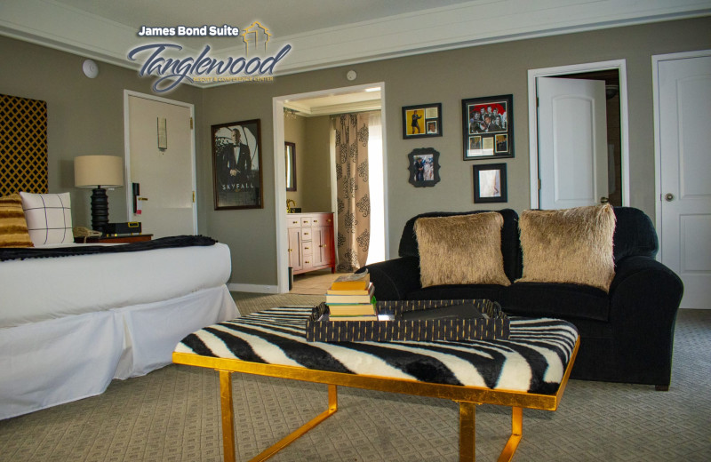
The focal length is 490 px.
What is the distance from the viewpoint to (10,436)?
6.40ft

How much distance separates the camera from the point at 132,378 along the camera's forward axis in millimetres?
2670

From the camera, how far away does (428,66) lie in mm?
4797

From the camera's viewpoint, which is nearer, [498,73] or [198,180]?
[498,73]

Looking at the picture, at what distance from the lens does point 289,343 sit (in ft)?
4.79

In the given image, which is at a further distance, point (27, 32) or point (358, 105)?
point (358, 105)

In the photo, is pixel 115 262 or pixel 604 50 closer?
pixel 115 262

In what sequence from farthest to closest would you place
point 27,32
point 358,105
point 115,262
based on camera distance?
point 358,105 > point 27,32 > point 115,262

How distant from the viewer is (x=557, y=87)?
4.41 m

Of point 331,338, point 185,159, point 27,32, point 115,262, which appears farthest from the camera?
point 185,159

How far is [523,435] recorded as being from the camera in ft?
6.06

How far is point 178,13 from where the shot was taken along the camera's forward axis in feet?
15.0

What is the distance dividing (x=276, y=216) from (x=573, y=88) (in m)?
3.30

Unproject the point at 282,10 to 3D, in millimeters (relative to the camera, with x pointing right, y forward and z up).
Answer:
(-681, 4520, 2053)

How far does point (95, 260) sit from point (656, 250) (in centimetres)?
296

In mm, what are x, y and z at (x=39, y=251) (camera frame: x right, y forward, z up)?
(-1504, 2314, -99)

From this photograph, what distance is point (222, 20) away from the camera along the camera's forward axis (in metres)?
4.77

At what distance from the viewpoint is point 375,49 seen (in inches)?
190

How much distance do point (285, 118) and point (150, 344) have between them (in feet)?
18.2

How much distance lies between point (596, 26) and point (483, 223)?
8.20 ft

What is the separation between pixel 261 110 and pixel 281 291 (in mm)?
2101

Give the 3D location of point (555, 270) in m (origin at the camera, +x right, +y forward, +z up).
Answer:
(1.10, 2.68, -0.22)

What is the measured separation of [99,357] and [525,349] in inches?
80.5
